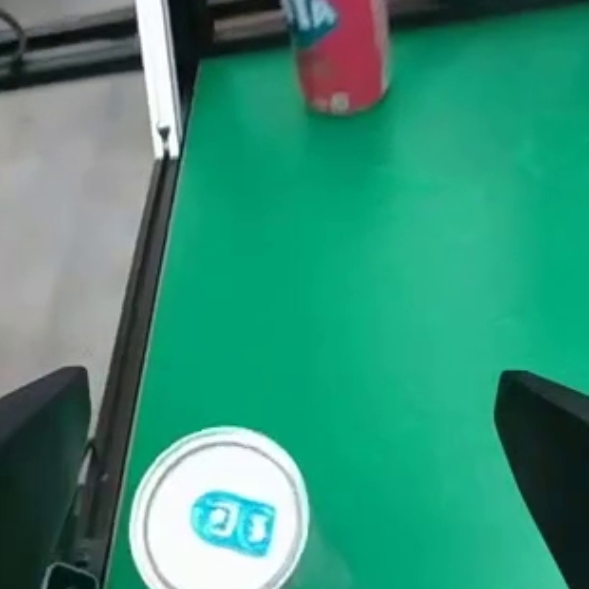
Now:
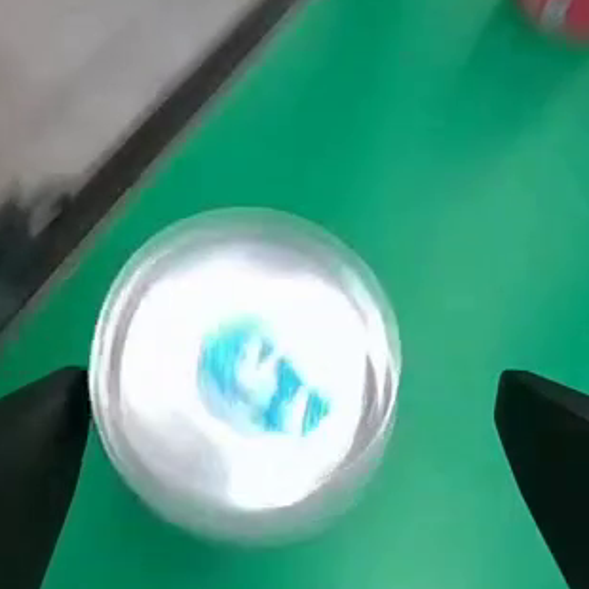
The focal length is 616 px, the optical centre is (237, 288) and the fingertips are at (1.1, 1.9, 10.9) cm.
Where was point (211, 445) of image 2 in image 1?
[224, 570]
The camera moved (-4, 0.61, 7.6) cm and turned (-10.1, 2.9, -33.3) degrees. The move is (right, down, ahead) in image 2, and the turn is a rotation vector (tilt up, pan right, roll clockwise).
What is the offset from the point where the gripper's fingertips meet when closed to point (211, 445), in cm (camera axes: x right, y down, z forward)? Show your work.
Same point in image 1: (224, 570)
Lens distortion: small
Corrected for the turn = (224, 570) rotated by (10.1, -2.9, 33.3) degrees = (80, 396)
Parallax in x = 80 - 211 = -131 px
Pixels from centre = 80 - 237 = -157 px
Depth = (focal length * move right - pixels from centre * move ahead) / parallax = (616 * (-4) - (-157) * 7.6) / (-131) = (-2464 - (-1193.2)) / (-131) = -1270.8 / (-131) = 9.7 cm
Right of the camera = (x - centre x) * depth / focal length = (211 - 237) * 9.7 / 616 = -0.4 cm
Down from the camera = (y - centre y) * depth / focal length = (445 - 288) * 9.7 / 616 = 2.5 cm
From the fingertips = (right, down, depth) - fingertips = (-0.4, 2.5, 9.7) - (1.1, 1.9, 10.9) = (-1.5, 0.6, -1.2) cm
Is that point where the fingertips would close? yes
